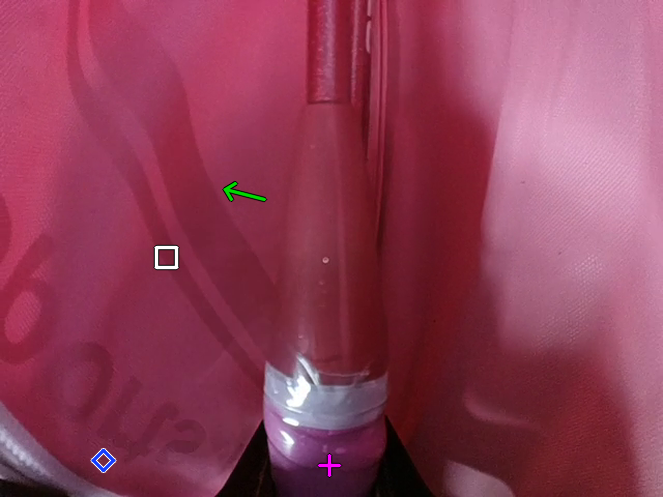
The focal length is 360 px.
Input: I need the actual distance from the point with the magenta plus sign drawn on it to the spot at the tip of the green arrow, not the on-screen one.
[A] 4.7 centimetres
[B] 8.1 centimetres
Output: [B] 8.1 centimetres
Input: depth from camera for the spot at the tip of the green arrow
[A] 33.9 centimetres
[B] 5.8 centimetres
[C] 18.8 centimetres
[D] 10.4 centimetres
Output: [D] 10.4 centimetres
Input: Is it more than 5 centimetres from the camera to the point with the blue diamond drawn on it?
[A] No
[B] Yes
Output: [B] Yes
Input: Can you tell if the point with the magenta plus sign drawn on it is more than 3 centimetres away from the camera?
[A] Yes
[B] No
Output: [A] Yes
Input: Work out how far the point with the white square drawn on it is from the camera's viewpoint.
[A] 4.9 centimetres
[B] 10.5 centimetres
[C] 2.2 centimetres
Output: [B] 10.5 centimetres
